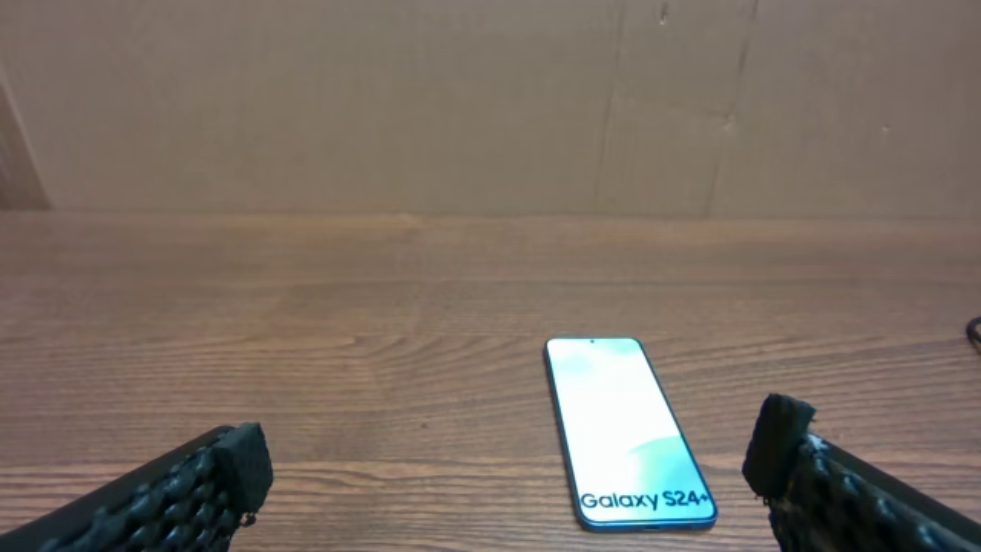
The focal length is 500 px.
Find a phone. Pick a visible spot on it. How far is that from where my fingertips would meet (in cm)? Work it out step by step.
Where the fingertips would meet: pixel (486, 453), depth: about 9.5 cm
Phone: pixel (638, 485), depth: about 27.9 cm
Ahead = object depth - fingertip depth = 27.9 - 9.5 = 18.4 cm
Right of the fingertips: about 8.3 cm
Down from the fingertips: about 8.3 cm
Distance = sqrt(ahead^2 + right^2 + down^2) = sqrt(18.4^2 + 8.3^2 + 8.3^2) = 21.8 cm
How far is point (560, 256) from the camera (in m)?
0.524
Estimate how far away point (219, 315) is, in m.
0.421
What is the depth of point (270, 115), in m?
0.538
